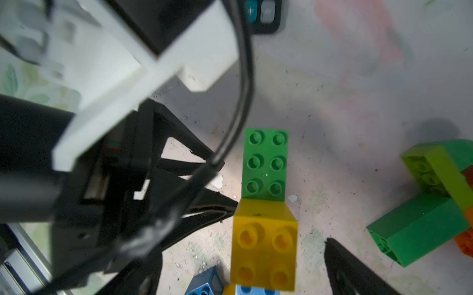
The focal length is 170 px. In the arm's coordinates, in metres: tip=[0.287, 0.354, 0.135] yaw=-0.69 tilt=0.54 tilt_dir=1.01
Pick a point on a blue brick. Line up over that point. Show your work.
Blue brick: pixel (206, 284)
Spot straight below the gripper: (240, 247)
Offset right in the image ≈ -0.045 m
Offset up in the image ≈ -0.081 m
Image right, in the arm's axes = (cos(yaw), sin(yaw)) = (cos(-0.69), sin(-0.69)) = (0.771, -0.637)
Image up, in the arm's axes = (-sin(yaw), cos(yaw)) = (0.637, 0.771)
Move = offset right × image right + offset up × image up = -0.045 × (0.771, -0.637) + (-0.081) × (0.637, 0.771) = (-0.086, -0.034) m
New position = tip + move = (0.287, 0.354) + (-0.086, -0.034) = (0.201, 0.320) m
Length of the move = √((-0.086)² + (-0.034)²) = 0.092 m
Lined up before moving (within 0.02 m)? 0.092 ≥ 0.02, so no
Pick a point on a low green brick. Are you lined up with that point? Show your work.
Low green brick: pixel (431, 165)
Spot straight below the gripper: (240, 247)
Offset right in the image ≈ 0.193 m
Offset up in the image ≈ 0.046 m
Image right, in the arm's axes = (cos(yaw), sin(yaw)) = (cos(-0.69), sin(-0.69)) = (0.771, -0.637)
Image up, in the arm's axes = (-sin(yaw), cos(yaw)) = (0.637, 0.771)
Move = offset right × image right + offset up × image up = 0.193 × (0.771, -0.637) + 0.046 × (0.637, 0.771) = (0.178, -0.087) m
New position = tip + move = (0.287, 0.354) + (0.178, -0.087) = (0.465, 0.267) m
Length of the move = √(0.178² + (-0.087)²) = 0.198 m
Lined up (within 0.02 m)? 0.198 ≥ 0.02, so no
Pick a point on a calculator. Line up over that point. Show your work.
Calculator: pixel (263, 10)
Spot straight below the gripper: (240, 247)
Offset right in the image ≈ 0.021 m
Offset up in the image ≈ 0.223 m
Image right, in the arm's axes = (cos(yaw), sin(yaw)) = (cos(-0.69), sin(-0.69)) = (0.771, -0.637)
Image up, in the arm's axes = (-sin(yaw), cos(yaw)) = (0.637, 0.771)
Move = offset right × image right + offset up × image up = 0.021 × (0.771, -0.637) + 0.223 × (0.637, 0.771) = (0.158, 0.159) m
New position = tip + move = (0.287, 0.354) + (0.158, 0.159) = (0.445, 0.513) m
Length of the move = √(0.158² + 0.159²) = 0.224 m
Lined up before moving (within 0.02 m)? 0.224 ≥ 0.02, so no
